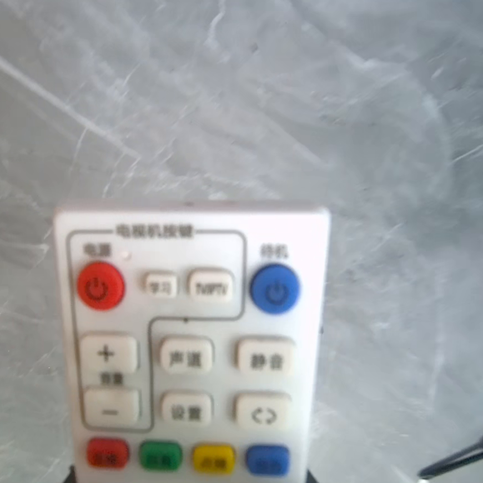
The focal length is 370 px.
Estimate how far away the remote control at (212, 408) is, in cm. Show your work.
True size ≈ 4.6 cm
Endpoints: (69, 408), (310, 408)
Apparent size = 310 - 69 = 241 px
Distance from the camera = focal length * true size / apparent size = 370 * 4.6 / 241 = 7.1 cm
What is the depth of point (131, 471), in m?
0.075
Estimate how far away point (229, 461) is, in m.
0.072
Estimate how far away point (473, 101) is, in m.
0.296
